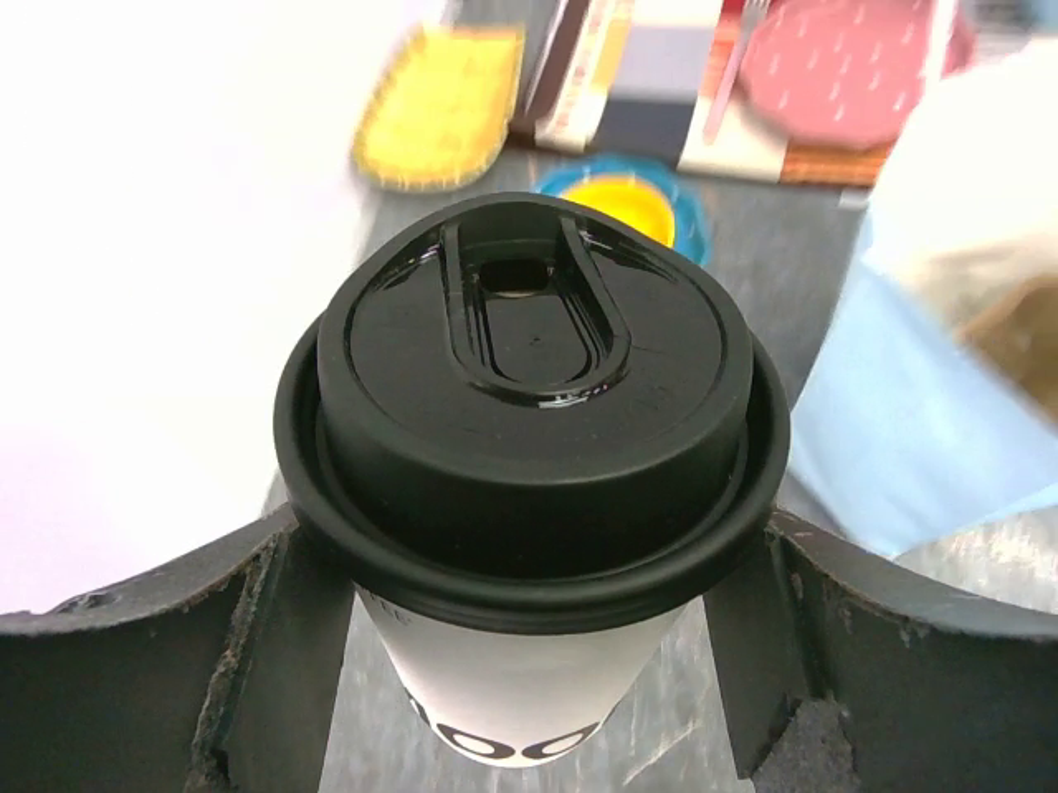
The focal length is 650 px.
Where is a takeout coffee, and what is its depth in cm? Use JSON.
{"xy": [534, 422], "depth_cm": 8.7}
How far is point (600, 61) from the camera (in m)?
0.684
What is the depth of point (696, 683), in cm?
46.4
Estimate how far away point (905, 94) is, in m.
0.578
